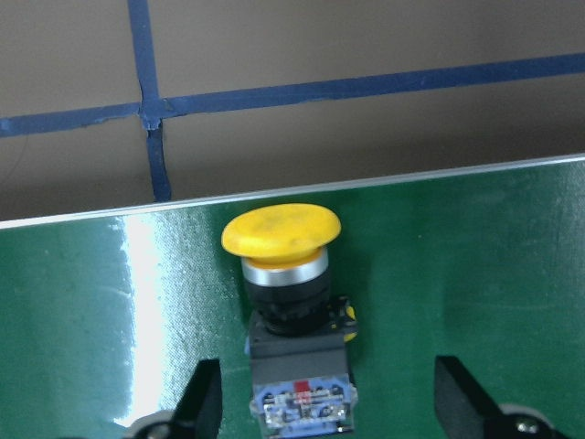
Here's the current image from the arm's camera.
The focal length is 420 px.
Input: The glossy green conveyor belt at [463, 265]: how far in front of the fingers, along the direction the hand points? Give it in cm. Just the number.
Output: 0.8
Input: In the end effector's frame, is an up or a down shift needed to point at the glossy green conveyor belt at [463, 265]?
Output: up
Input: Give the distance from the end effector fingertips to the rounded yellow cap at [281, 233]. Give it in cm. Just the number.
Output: 5.9
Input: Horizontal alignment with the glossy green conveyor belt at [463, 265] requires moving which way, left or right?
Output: right
